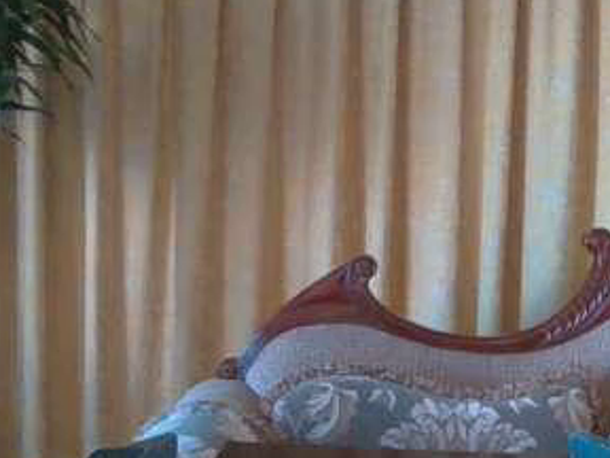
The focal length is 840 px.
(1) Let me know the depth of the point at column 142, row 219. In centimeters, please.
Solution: The depth is 256.8 cm.
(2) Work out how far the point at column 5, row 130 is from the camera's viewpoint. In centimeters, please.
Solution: It's about 236.3 cm away.
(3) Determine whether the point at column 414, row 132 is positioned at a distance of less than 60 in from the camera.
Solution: no
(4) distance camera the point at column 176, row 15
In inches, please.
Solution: Somewhere near 99.6 in.
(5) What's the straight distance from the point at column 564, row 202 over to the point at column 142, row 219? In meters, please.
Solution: Around 1.266 m, point to point.
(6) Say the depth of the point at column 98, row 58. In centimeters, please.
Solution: It's 254.2 cm away.
